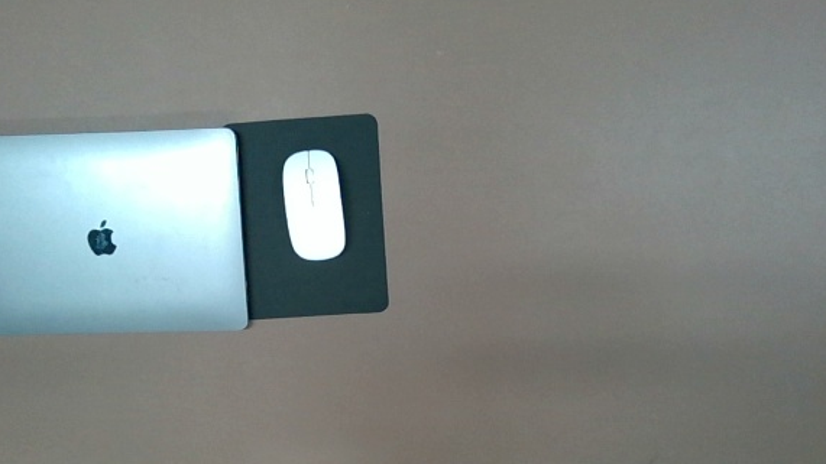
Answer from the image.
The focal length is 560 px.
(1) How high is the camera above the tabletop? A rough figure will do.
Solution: about 603 millimeters
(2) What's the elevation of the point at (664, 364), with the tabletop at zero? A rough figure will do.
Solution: about 0 millimeters
